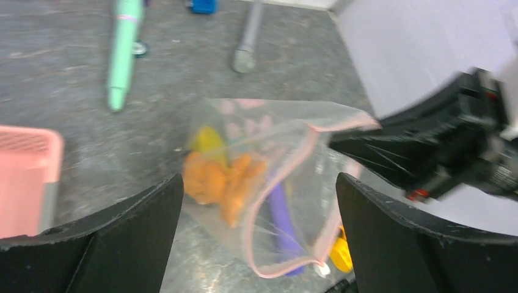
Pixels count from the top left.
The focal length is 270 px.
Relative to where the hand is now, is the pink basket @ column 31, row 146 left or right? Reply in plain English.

To center on the pink basket, the arm must translate left.

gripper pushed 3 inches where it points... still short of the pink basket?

Yes

